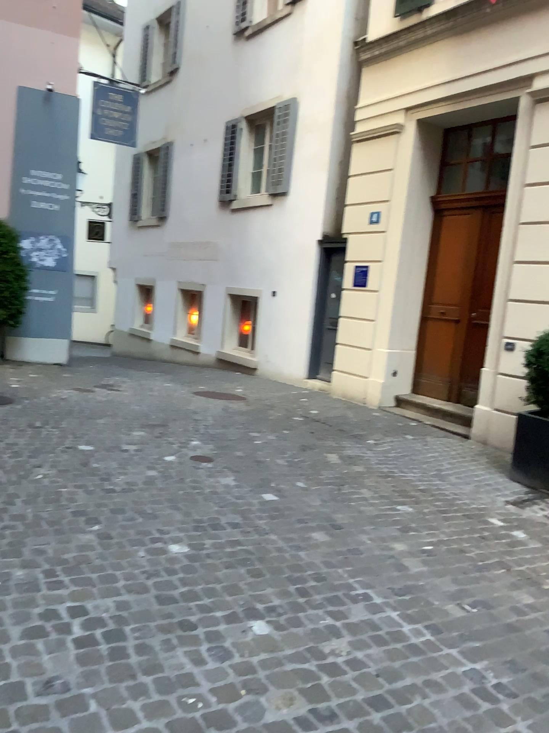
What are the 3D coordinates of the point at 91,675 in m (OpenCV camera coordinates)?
(-0.59, 1.03, 1.97)

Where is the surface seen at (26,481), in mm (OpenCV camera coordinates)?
(-1432, 708, 3518)

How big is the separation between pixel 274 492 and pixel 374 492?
30.5 inches

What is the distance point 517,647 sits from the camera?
258 cm

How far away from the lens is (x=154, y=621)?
91.8 inches

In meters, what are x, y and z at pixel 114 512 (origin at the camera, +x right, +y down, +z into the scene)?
(-0.86, 0.83, 3.29)

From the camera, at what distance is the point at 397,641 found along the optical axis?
2494 millimetres

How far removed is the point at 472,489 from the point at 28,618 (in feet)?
11.5

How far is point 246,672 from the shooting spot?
2123mm

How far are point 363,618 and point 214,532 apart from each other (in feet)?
3.16

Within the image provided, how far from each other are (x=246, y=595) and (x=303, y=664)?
494 millimetres

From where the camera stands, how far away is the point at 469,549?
11.9 ft

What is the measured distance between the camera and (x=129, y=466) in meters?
4.14

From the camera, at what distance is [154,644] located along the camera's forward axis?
2.19m

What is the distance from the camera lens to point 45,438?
4.43 m

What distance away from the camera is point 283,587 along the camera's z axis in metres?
2.80
